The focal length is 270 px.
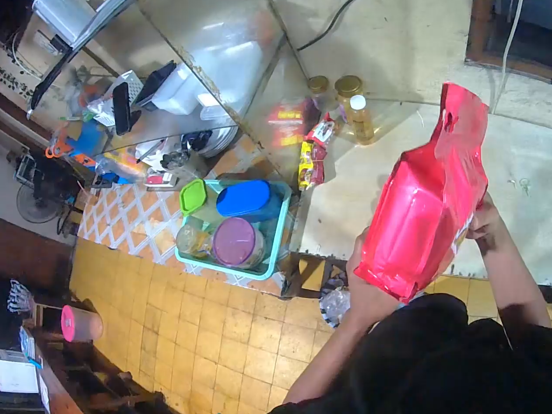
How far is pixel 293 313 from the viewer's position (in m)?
1.439

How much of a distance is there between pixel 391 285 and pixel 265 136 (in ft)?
2.448

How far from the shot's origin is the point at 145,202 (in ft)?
3.790

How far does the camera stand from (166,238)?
1038 mm

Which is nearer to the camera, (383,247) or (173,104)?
(383,247)

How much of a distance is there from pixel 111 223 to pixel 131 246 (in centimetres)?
25.8

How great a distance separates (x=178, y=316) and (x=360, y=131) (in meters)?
1.734

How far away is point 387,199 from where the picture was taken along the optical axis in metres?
0.226

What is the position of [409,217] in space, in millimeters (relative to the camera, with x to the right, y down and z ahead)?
(113, 8, 211)

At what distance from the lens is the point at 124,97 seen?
0.738 metres

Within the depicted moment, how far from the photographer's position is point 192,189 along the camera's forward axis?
800 millimetres

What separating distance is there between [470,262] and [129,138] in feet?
4.029

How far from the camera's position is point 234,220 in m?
0.774

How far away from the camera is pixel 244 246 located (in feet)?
2.485

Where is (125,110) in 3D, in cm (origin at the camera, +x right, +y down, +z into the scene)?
(-50.6, -32.1, 74.9)

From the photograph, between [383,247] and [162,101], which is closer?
[383,247]

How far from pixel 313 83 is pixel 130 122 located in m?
0.615

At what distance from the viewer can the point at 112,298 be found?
2268mm

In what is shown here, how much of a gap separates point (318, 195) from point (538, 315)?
66.2 cm

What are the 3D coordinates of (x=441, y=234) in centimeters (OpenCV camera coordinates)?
(13.6, 2.1, 19.4)
